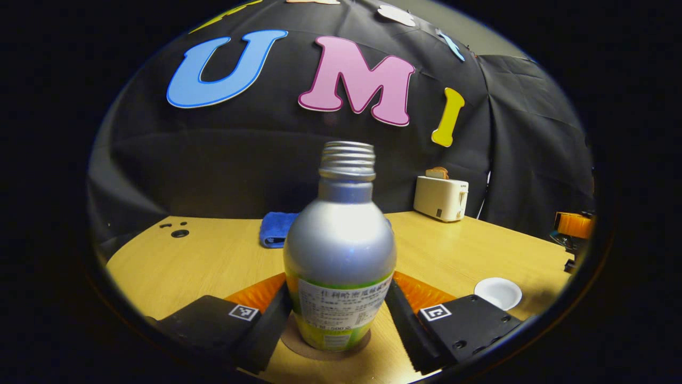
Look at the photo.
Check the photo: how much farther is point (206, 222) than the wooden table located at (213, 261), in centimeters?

14.6 cm.

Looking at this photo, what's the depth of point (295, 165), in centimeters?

40.6 cm.

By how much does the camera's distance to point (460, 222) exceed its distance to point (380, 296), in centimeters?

42.5 cm.

